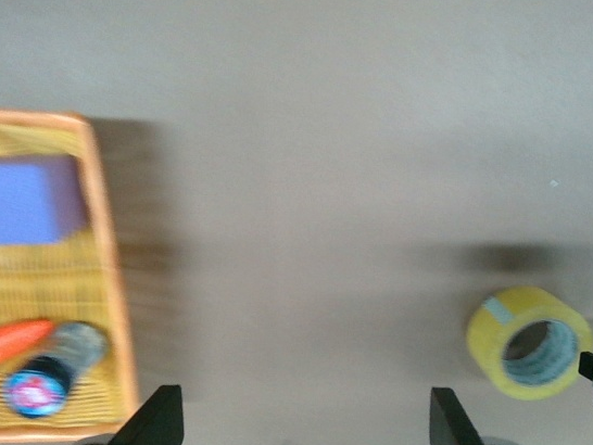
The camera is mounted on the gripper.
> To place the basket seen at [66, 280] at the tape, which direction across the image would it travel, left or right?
Right
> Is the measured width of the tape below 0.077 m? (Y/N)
N
